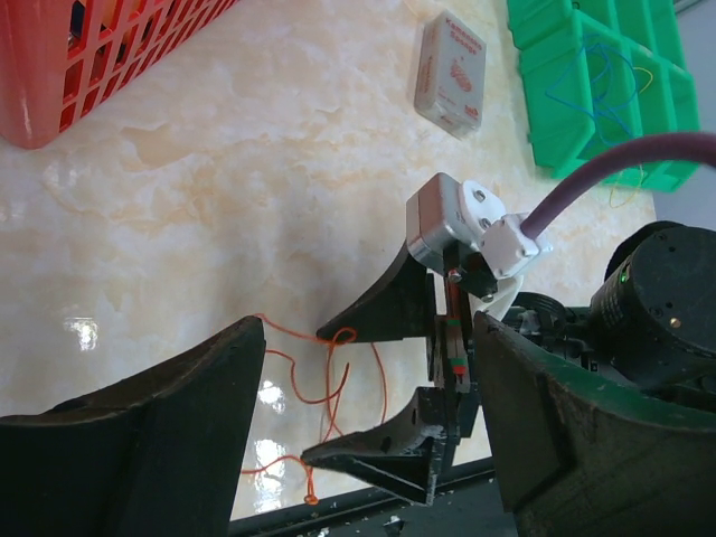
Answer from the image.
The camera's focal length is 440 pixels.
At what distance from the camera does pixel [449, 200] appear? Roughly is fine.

7 inches

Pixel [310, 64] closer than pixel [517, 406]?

no

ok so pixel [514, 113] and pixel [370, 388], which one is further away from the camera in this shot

pixel [514, 113]

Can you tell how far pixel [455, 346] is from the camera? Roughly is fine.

8 inches

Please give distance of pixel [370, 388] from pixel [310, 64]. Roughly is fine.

11 inches

